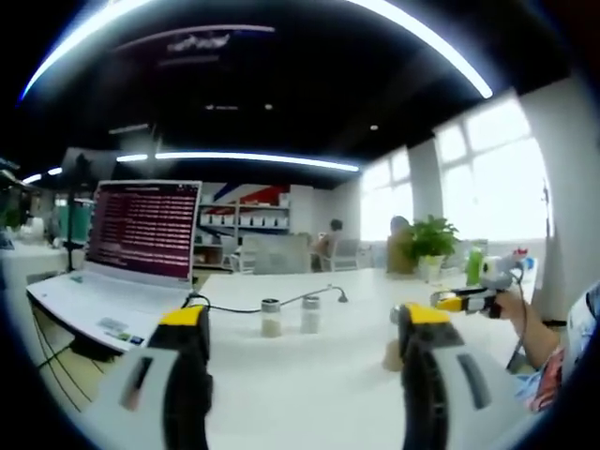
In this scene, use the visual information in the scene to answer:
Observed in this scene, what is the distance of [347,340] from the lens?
38.8cm

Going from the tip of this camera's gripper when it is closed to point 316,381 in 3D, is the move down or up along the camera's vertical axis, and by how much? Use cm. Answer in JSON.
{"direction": "down", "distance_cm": 21.3}

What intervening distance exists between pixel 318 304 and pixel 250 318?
0.702 ft

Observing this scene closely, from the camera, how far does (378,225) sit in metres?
3.951

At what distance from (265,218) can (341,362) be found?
502.1 centimetres

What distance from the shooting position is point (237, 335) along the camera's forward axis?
0.394 meters

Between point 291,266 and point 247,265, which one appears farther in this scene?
point 247,265

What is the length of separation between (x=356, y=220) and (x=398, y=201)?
149.3 cm

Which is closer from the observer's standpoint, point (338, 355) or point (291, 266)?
point (338, 355)

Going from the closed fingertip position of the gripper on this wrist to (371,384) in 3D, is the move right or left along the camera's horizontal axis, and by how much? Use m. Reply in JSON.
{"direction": "right", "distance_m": 0.110}

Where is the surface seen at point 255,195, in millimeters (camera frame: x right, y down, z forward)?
(-1405, -757, 5381)

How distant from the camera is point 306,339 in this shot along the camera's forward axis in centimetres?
39.8

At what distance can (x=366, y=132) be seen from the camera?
282.1 cm

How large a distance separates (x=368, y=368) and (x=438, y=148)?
3.193m

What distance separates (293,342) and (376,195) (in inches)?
160.13

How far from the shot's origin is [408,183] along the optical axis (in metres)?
3.138

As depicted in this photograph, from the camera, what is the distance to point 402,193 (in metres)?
3.276

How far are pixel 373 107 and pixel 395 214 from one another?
203.5 centimetres

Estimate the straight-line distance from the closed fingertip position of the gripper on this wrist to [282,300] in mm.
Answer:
624

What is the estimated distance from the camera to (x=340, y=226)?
3.246 meters

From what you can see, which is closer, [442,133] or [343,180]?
[442,133]

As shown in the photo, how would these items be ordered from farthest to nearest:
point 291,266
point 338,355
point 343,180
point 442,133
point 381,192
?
1. point 343,180
2. point 381,192
3. point 442,133
4. point 291,266
5. point 338,355

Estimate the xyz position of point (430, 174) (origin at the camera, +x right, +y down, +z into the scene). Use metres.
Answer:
(1.981, -0.748, 2.571)

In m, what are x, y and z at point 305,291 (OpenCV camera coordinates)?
(0.000, 0.303, 0.827)

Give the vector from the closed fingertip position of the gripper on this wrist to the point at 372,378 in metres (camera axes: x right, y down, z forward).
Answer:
(0.117, 0.214, 0.115)

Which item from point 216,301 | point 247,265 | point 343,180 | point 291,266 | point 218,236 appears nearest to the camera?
point 216,301

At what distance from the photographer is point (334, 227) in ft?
10.630
